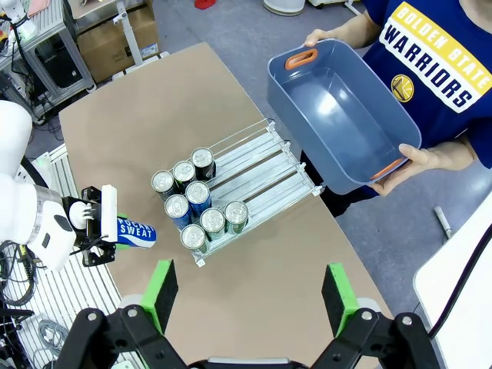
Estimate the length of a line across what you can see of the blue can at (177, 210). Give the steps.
True span ≈ 4.4 cm
Edges: (170, 216), (188, 204)
Span in the image = √((188 − 170)² + (216 − 204)²) = 22 px
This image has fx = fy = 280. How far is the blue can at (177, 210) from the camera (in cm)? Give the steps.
Distance = focal length × true span ÷ span in the image = 280 × 4.4 ÷ 22 = 56.0 cm
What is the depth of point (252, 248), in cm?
69.5
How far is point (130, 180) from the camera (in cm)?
73.3
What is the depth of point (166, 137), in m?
0.781
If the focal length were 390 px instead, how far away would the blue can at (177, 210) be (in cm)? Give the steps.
Distance = focal length × true span ÷ span in the image = 390 × 4.4 ÷ 22 = 78.0 cm
